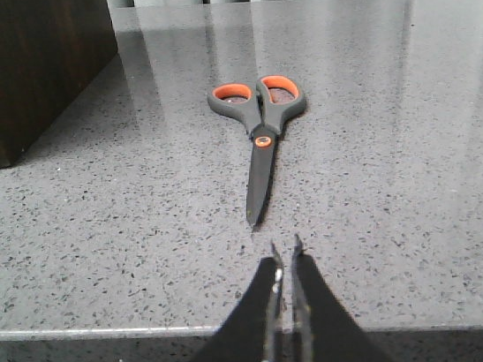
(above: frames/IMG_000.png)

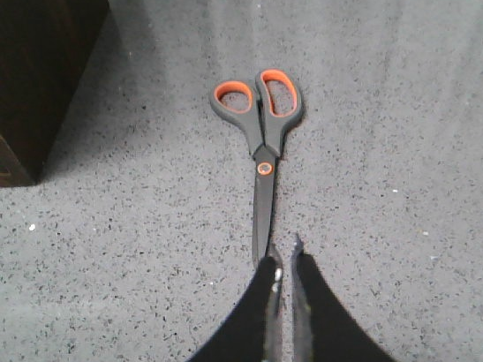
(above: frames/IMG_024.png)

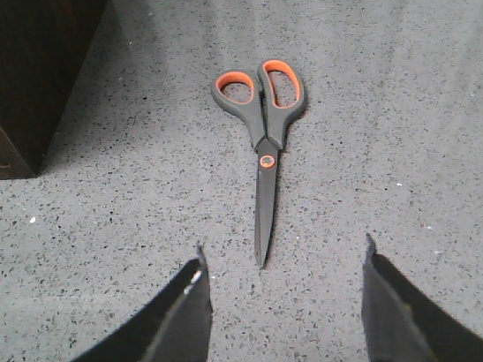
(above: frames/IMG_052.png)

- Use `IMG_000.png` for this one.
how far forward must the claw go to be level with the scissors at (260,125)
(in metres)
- Approx. 0.199 metres
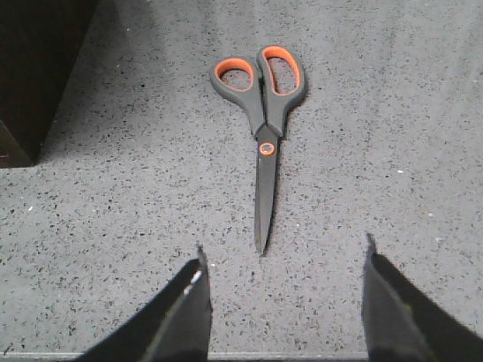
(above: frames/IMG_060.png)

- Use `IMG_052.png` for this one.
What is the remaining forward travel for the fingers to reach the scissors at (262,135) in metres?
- Approx. 0.218 metres
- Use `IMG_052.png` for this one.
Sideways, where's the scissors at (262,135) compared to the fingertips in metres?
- Left by 0.015 metres
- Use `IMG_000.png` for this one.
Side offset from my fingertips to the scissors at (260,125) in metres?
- Left by 0.016 metres
